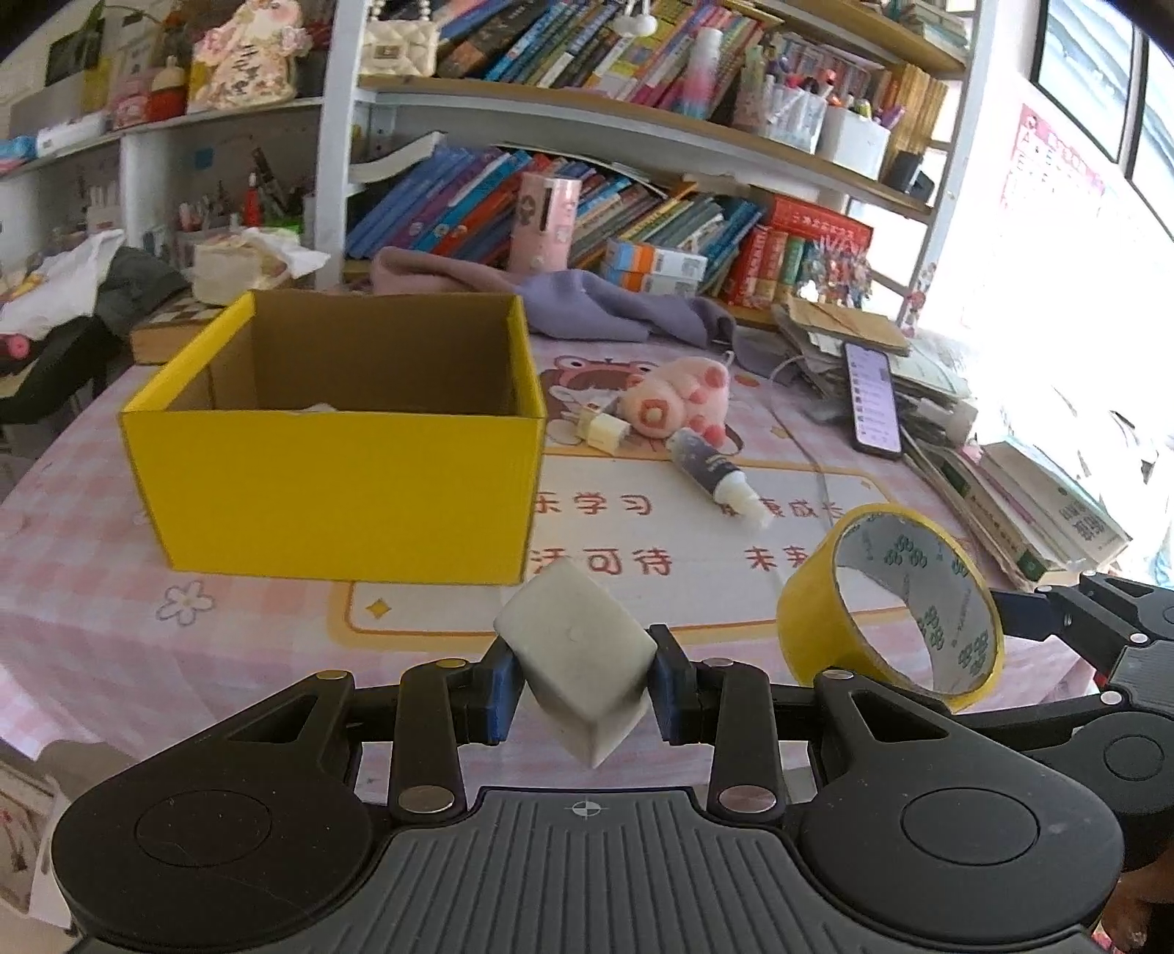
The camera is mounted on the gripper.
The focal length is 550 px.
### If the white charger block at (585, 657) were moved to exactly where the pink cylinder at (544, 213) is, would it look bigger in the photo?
no

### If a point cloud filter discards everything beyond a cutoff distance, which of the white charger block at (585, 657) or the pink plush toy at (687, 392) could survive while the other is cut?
the white charger block

